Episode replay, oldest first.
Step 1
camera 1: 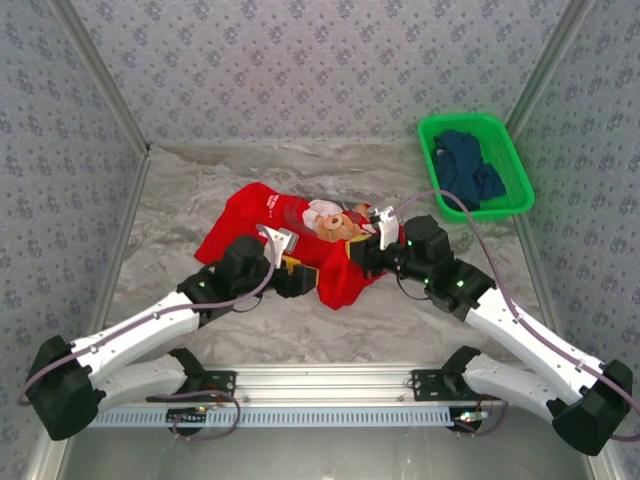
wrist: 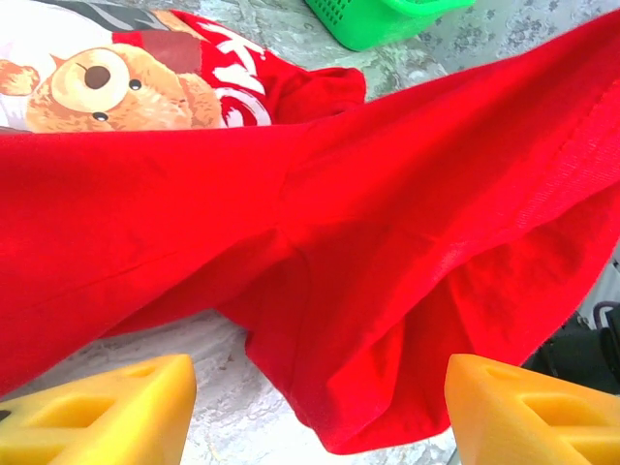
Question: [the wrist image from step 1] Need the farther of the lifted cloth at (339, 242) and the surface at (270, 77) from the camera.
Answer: surface at (270, 77)

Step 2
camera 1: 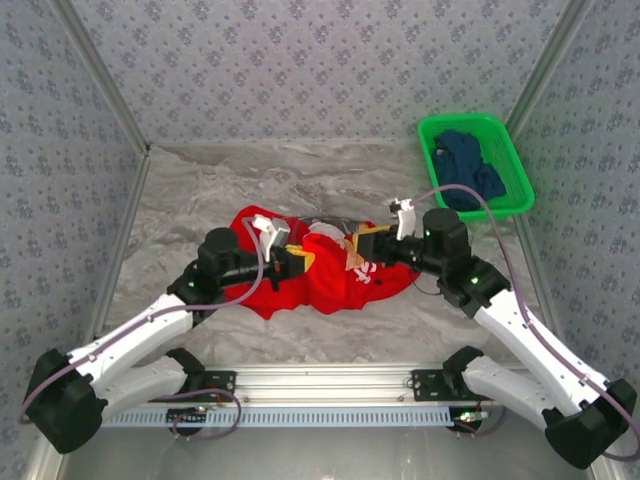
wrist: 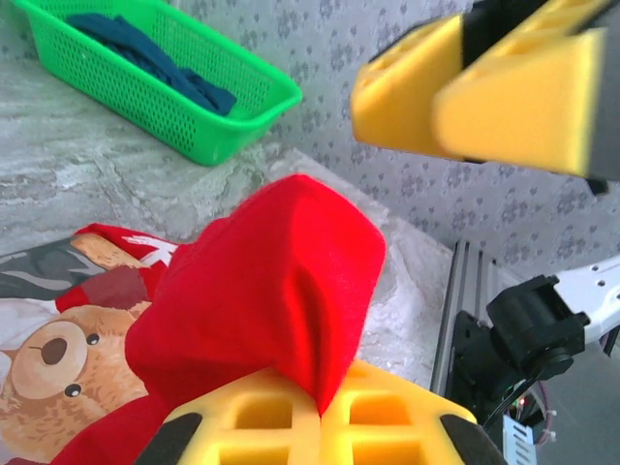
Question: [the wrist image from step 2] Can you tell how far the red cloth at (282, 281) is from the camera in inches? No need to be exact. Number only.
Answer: 3

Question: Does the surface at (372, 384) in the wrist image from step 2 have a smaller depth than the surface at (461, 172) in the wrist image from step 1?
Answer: Yes.

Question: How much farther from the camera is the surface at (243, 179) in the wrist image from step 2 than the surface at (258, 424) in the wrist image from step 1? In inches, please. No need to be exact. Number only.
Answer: 12

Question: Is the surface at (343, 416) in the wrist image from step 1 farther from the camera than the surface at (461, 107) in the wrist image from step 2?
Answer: Yes.

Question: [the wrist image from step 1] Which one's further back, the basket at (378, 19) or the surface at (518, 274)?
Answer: basket at (378, 19)

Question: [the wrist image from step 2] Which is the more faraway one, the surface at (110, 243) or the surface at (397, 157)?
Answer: surface at (397, 157)

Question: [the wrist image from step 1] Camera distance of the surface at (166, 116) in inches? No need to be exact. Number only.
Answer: 11

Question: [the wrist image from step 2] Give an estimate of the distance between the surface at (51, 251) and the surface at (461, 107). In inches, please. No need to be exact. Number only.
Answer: 12

